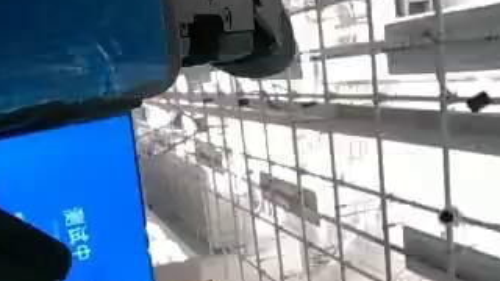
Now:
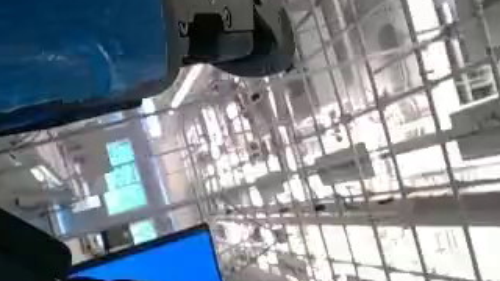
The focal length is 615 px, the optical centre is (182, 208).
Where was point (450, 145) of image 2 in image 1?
[380, 57]
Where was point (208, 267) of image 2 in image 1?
[127, 152]
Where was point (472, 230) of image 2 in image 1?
[385, 143]
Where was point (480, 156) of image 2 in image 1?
[405, 72]
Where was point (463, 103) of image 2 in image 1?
[399, 16]
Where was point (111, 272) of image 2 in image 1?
[24, 146]
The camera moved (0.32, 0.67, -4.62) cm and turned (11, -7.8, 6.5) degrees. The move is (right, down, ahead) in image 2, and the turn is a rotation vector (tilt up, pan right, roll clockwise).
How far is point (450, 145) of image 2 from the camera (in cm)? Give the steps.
Same point in image 1: (380, 57)
Lens distortion: small
Without the rotation = (380, 57) rotated by (-11, 7.8, -6.5) degrees = (457, 147)
Disparity in x = 457 - 450 = 7 px, too small to triangulate
Estimated depth: about 351.8 cm
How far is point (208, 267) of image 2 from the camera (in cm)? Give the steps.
Same point in image 1: (127, 152)
Lens distortion: small
Without the rotation = (127, 152) rotated by (-11, 7.8, -6.5) degrees = (212, 272)
Disparity in y = 272 - 267 = 5 px, too small to triangulate
Estimated depth: about 148.8 cm
